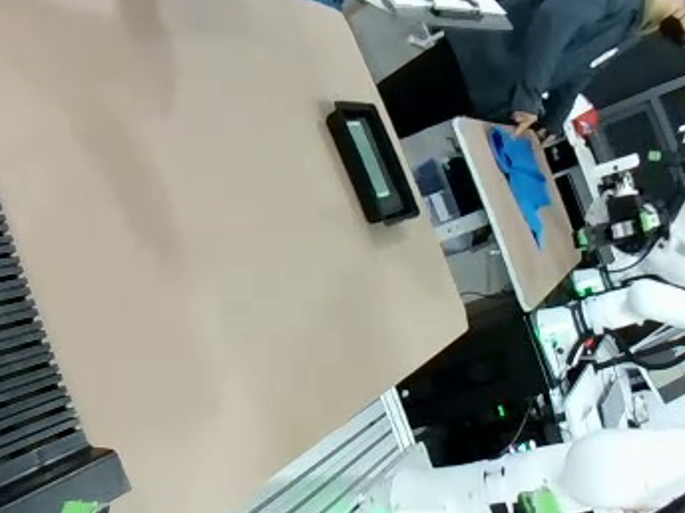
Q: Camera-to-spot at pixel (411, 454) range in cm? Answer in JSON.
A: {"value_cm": 112.9}
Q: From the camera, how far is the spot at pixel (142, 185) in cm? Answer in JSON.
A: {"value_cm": 63.1}
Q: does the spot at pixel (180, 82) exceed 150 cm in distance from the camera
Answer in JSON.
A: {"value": false}
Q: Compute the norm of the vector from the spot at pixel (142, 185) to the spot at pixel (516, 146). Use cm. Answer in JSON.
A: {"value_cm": 215.7}
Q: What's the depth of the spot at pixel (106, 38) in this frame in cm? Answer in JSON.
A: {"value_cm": 65.8}
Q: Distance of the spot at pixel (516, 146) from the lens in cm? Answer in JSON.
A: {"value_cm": 259.5}
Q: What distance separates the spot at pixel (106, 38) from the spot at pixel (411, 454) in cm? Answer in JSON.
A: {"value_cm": 78.9}
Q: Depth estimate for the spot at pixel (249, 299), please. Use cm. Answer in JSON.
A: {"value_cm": 71.0}
